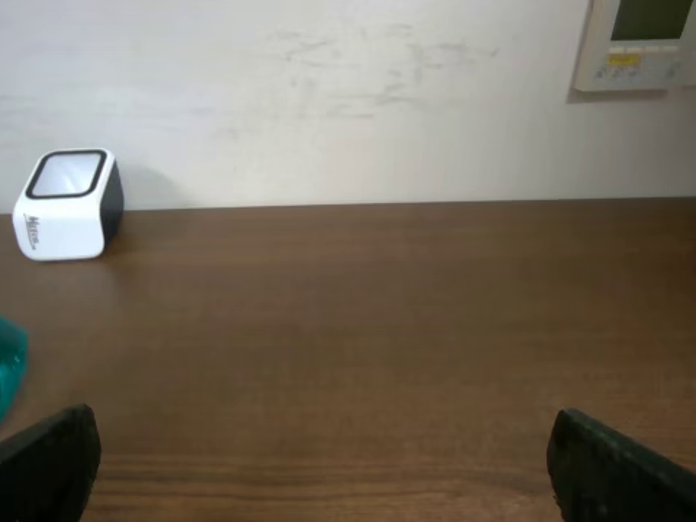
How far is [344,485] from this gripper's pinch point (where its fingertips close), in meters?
0.20

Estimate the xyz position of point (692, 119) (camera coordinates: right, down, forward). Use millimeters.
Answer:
(451, -186, 637)

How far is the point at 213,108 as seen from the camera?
0.57m

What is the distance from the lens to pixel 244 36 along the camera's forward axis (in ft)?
1.75

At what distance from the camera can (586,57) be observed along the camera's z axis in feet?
1.91

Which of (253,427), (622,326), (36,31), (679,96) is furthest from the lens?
(679,96)

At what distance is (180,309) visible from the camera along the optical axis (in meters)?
0.42

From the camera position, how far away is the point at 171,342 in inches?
14.98

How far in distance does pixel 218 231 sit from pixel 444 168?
30.8 centimetres

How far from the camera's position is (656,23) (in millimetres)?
572

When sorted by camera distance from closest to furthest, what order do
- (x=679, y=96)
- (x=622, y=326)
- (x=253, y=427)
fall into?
1. (x=253, y=427)
2. (x=622, y=326)
3. (x=679, y=96)

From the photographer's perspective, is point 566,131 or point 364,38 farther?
point 566,131

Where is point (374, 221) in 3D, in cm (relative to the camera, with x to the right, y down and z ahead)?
(3.3, -5.0, 59.5)

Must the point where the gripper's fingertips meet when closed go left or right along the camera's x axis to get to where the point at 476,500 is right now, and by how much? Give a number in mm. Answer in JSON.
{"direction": "right", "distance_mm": 77}

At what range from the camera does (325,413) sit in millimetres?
318

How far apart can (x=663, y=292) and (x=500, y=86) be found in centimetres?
29.9

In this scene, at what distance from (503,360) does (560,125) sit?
0.39 meters

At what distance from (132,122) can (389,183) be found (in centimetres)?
33.8

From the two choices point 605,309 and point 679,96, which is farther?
point 679,96

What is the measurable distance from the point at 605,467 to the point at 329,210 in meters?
0.56

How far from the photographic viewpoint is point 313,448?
0.964 ft

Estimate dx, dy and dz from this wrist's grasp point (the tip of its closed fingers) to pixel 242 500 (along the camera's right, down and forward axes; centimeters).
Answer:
(-5.4, 10.1, 16.6)

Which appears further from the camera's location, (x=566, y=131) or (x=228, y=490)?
(x=566, y=131)

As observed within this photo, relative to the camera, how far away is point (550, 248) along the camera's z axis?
538 millimetres

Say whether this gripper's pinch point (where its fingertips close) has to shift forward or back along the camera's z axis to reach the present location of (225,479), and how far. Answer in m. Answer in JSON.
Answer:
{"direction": "forward", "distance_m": 0.177}

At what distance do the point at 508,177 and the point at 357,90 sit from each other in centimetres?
24.0

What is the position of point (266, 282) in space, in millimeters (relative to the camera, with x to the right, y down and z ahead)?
(-82, 21, 465)
